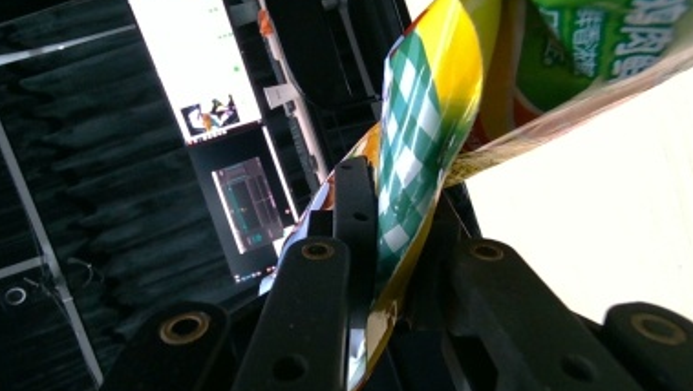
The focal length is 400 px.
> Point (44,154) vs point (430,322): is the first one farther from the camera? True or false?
True.
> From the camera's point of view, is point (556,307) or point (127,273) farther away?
Between point (556,307) and point (127,273), the one that lies farther from the camera is point (127,273).
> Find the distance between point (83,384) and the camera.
The estimated depth of point (83,384) from the camera is 6.7 feet.
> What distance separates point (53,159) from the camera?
From where the picture was taken, point (53,159) is about 6.5 feet away.
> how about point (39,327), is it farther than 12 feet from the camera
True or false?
False.
